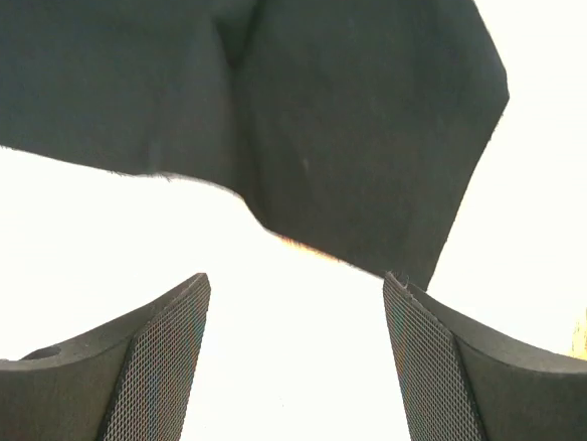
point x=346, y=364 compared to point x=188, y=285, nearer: point x=188, y=285
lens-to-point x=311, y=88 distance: 225 millimetres
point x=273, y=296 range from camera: 246 millimetres
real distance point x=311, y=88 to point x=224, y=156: 64 millimetres
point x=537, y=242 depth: 222 millimetres
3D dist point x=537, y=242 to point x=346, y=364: 135 millimetres
